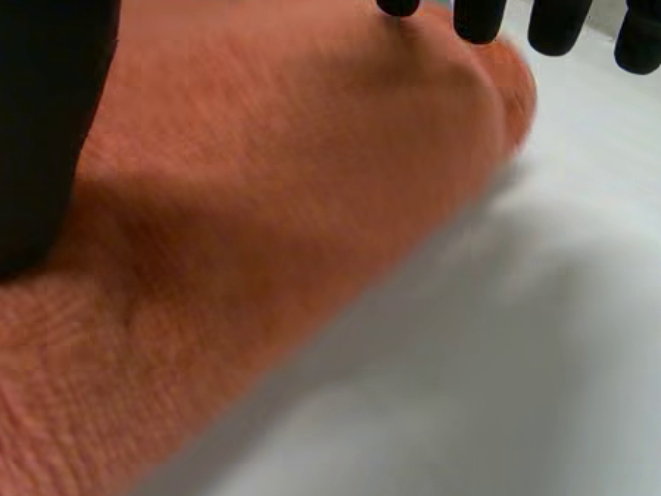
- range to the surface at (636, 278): 20 centimetres
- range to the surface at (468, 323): 17 centimetres
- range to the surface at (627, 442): 14 centimetres
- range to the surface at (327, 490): 13 centimetres
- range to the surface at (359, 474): 13 centimetres
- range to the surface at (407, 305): 17 centimetres
